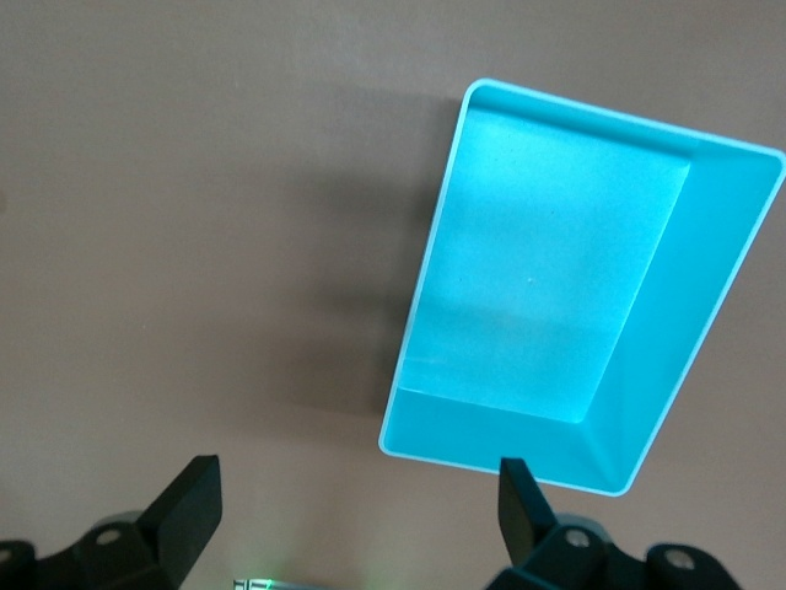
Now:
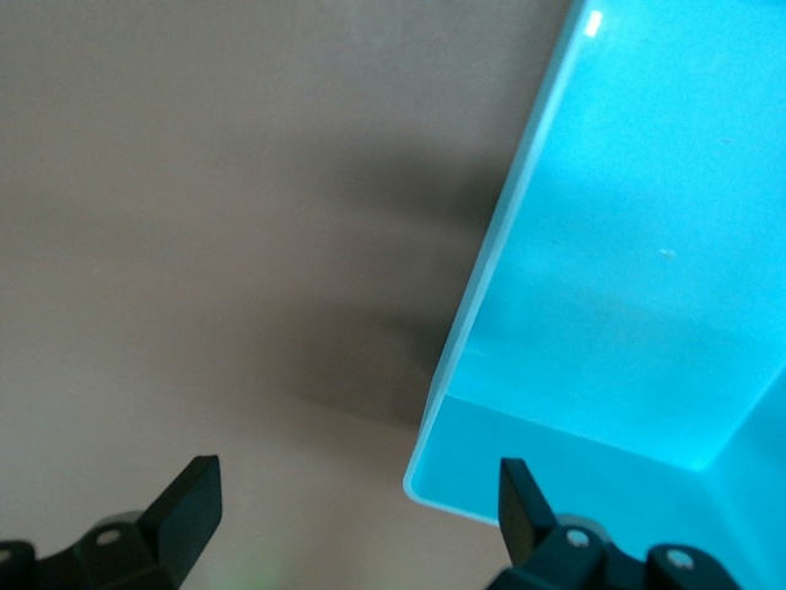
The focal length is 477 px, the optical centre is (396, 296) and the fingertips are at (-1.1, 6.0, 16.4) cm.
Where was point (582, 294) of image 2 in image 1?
[483, 311]
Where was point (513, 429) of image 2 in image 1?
[452, 408]
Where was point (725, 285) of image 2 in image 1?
[571, 298]
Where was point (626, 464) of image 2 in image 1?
[530, 423]
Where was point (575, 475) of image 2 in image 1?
[496, 433]
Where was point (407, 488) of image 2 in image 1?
[381, 446]
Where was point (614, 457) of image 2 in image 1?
[521, 420]
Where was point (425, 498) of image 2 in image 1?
[396, 452]
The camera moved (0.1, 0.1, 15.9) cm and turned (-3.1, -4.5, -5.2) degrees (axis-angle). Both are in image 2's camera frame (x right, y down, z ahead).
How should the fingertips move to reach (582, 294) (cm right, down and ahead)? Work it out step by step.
In image 1: (483, 311)
Lens distortion: small
Without the rotation = (483, 311) rotated by (3.1, 4.5, 5.2) degrees = (522, 295)
Parallax in x = 522 - 582 = -60 px
Pixels from centre = 522 - 396 = 126 px
Depth = (focal length * move right - pixels from centre * move ahead) / parallax = (477 * 0.1 - 126 * 15.9) / (-60) = (47.7 - 2003.4) / (-60) = -1955.7 / (-60) = 32.6 cm
Right of the camera = (x - centre x) * depth / focal length = (582 - 396) * 32.6 / 477 = 12.7 cm
Down from the camera = (y - centre y) * depth / focal length = (294 - 296) * 32.6 / 477 = -0.1 cm
From the fingertips = (right, down, depth) - fingertips = (12.7, -0.1, 32.6) - (-1.1, 6.0, 16.4) = (13.8, -6.1, 16.2) cm
Between the fingers? no
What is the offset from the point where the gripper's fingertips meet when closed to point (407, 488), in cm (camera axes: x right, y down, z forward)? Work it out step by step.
In image 1: (381, 446)
Lens distortion: small
Without the rotation = (381, 446) rotated by (3.1, 4.5, 5.2) degrees = (406, 418)
Parallax in y = 418 - 488 = -70 px
Pixels from centre = 418 - 296 = 122 px
Depth = (focal length * move down - pixels from centre * move ahead) / parallax = (477 * 0.1 - 122 * 15.9) / (-70) = (47.7 - 1939.8) / (-70) = -1892.1 / (-70) = 27.0 cm
Right of the camera = (x - centre x) * depth / focal length = (407 - 396) * 27.0 / 477 = 0.6 cm
Down from the camera = (y - centre y) * depth / focal length = (488 - 296) * 27.0 / 477 = 10.9 cm
From the fingertips = (right, down, depth) - fingertips = (0.6, 10.9, 27.0) - (-1.1, 6.0, 16.4) = (1.7, 4.9, 10.6) cm
Between the fingers? no
